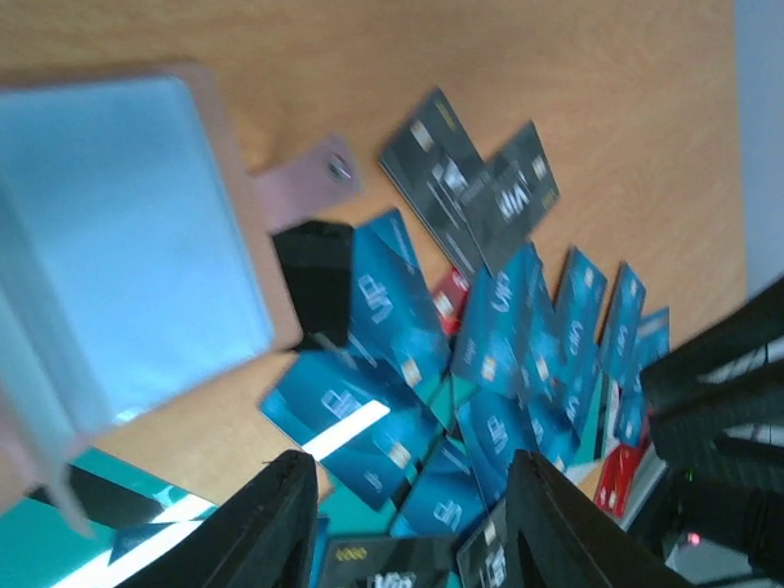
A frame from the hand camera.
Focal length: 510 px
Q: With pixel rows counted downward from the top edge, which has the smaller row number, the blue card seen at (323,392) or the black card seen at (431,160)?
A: The black card.
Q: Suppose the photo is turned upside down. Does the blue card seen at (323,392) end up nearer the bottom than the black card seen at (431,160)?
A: No.
